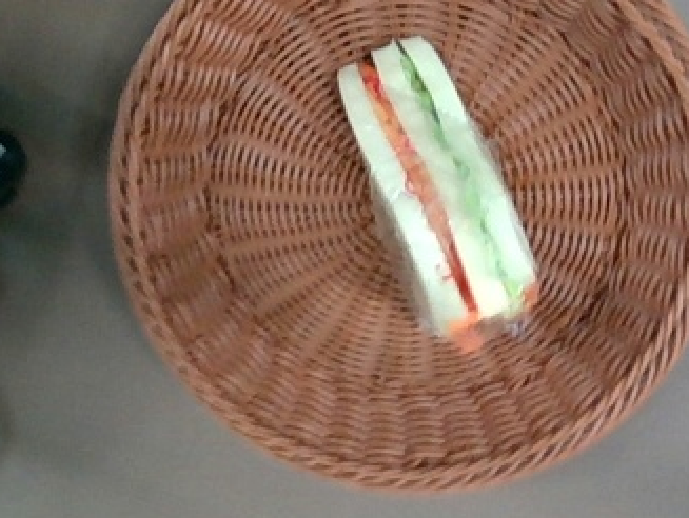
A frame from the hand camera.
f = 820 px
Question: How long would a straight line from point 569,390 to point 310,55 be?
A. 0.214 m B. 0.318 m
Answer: A

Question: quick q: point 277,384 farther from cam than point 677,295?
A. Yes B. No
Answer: A

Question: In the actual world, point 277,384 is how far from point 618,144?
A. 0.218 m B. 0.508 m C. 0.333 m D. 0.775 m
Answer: A

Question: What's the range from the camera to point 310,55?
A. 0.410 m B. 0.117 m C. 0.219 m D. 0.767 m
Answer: A

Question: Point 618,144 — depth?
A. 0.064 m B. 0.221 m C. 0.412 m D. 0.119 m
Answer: C

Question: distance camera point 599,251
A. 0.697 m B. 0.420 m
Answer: B

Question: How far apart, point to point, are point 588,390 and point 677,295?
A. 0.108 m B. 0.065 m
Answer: B

